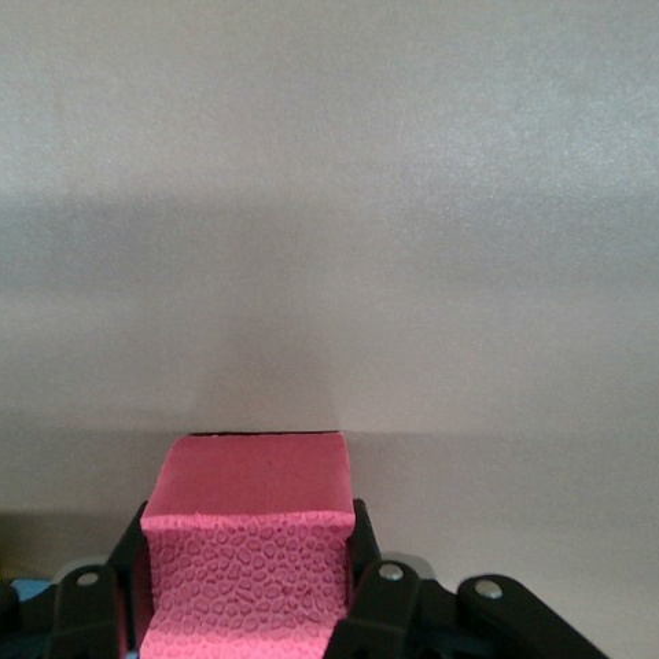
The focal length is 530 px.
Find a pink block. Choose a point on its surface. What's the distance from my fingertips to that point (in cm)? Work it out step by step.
Where the fingertips would meet: at (252, 525), depth ≈ 16.4 cm
Pink block: at (249, 518), depth ≈ 13.5 cm
Forward = object depth − fingertip depth = 13.5 − 16.4 = -2.9 cm
Right of the fingertips ≈ 0.1 cm
Down from the fingertips ≈ -1.2 cm
Total distance = √(forward² + right² + down²) = √((-2.9)² + 0.1² + (-1.2)²) = 3.1 cm
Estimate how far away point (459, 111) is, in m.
0.162
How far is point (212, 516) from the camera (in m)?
0.136
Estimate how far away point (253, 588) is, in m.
0.135
